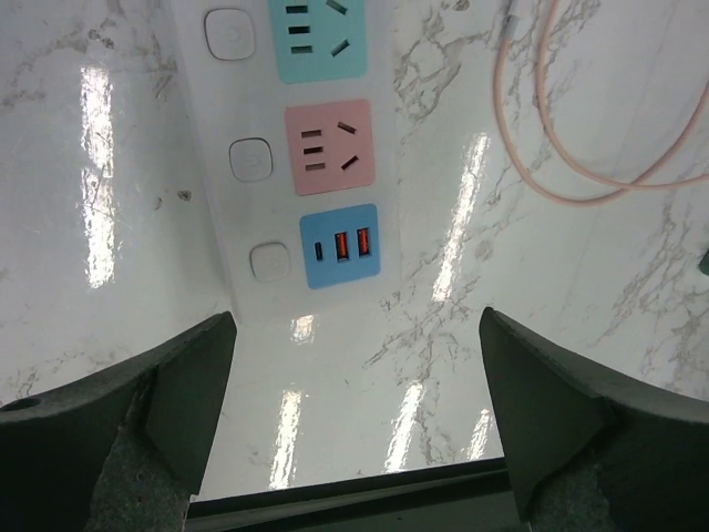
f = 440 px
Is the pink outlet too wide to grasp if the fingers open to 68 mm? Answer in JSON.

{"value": false}

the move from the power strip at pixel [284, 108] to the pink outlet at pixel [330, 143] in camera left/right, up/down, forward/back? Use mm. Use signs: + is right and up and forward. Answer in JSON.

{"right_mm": 16, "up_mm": -10, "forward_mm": 11}

